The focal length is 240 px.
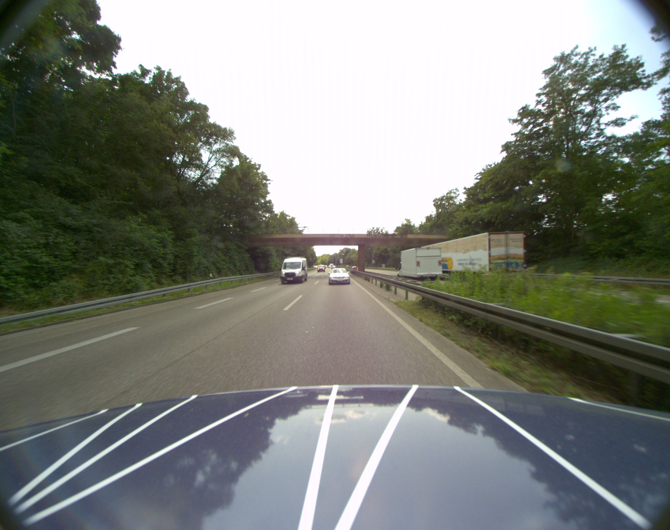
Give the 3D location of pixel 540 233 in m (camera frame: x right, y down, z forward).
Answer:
(13.03, -2.17, 14.99)

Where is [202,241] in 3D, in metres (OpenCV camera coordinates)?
(-11.94, -2.31, 20.95)

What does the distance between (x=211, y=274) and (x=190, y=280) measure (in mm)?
3074

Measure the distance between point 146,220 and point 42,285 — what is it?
29.1ft

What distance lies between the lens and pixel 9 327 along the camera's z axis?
6.37 meters

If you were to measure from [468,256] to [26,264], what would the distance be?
25.0m

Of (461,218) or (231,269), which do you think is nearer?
(231,269)

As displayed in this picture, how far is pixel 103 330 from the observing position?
6782 mm

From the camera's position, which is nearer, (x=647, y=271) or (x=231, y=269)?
(x=647, y=271)

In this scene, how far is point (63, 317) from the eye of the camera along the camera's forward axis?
7.62 m

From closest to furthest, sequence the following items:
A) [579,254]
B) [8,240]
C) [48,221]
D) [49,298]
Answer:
[8,240]
[49,298]
[48,221]
[579,254]

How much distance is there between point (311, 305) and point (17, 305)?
10241 mm

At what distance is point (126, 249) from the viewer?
1267cm

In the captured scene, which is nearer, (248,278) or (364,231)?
(248,278)

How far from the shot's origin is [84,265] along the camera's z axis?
36.3 ft

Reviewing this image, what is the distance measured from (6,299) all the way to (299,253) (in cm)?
6739

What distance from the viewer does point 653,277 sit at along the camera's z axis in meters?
13.3

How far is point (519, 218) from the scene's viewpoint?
2360 cm

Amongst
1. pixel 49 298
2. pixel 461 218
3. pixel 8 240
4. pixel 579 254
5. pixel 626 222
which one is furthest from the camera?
pixel 461 218

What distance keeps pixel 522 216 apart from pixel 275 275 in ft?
99.0

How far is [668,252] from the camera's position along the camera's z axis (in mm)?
14935

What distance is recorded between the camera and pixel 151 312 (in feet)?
30.8

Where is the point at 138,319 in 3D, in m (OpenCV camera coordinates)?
(-6.82, 1.81, 8.12)
